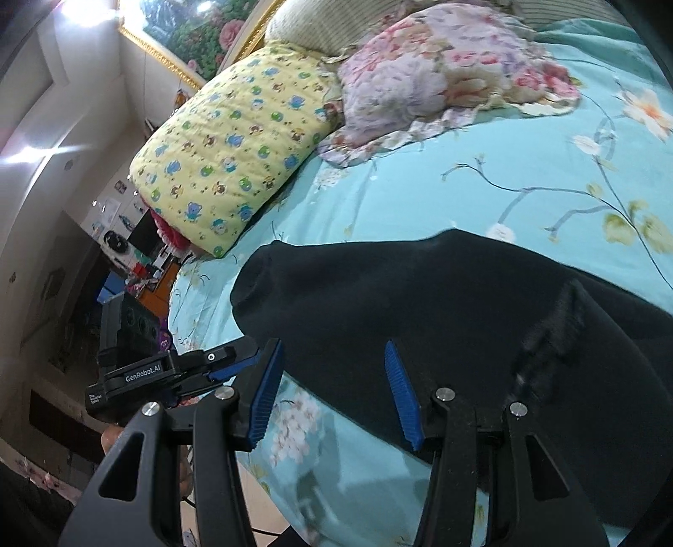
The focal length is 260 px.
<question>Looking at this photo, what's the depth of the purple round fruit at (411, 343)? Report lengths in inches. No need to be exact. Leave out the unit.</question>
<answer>purple round fruit not visible</answer>
<question>Point to a yellow cartoon-print pillow, then give the depth in inches.</question>
<answer>(227, 160), 17 inches</answer>
<question>Locate a pink floral pillow and estimate the distance from the camera (inches).</question>
<answer>(437, 80), 11 inches</answer>
<question>which is deeper the spot at pixel (268, 112) or the spot at pixel (296, 424)</question>
<answer>spot at pixel (268, 112)</answer>
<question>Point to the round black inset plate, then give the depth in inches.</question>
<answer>round black inset plate not visible</answer>
<question>Do you have the pants in sight? Yes or no?</question>
<answer>yes</answer>
